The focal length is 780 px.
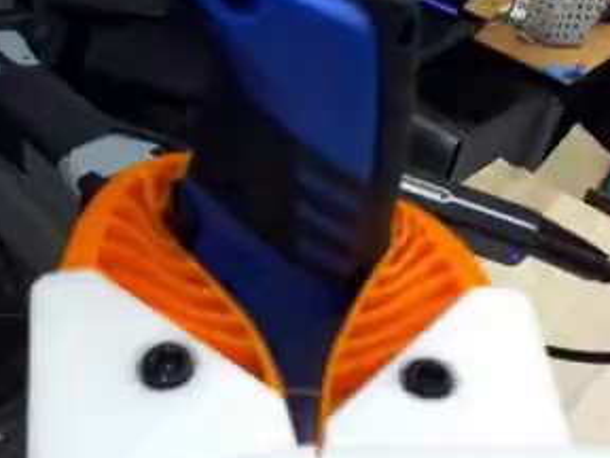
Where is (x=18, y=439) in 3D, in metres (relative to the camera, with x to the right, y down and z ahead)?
(-0.538, 0.392, 1.487)

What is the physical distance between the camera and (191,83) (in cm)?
160.8

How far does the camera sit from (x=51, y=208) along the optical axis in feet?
1.454

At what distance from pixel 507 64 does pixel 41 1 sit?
931 millimetres

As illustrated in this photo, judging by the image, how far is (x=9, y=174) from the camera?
1.546 feet

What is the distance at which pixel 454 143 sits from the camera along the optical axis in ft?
4.512

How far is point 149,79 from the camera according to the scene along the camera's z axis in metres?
1.585

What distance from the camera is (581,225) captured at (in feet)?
2.598

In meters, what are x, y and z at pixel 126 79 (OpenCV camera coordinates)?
(-0.371, -0.310, 1.581)

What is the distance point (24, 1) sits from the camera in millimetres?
1531

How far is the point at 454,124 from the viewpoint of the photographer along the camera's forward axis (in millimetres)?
1435

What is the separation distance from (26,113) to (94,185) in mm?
79

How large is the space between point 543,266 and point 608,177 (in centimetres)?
41.2

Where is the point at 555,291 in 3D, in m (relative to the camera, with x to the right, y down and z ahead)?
(0.225, 0.055, 0.706)

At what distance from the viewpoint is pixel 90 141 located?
0.426 m

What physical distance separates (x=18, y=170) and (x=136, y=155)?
0.087 m
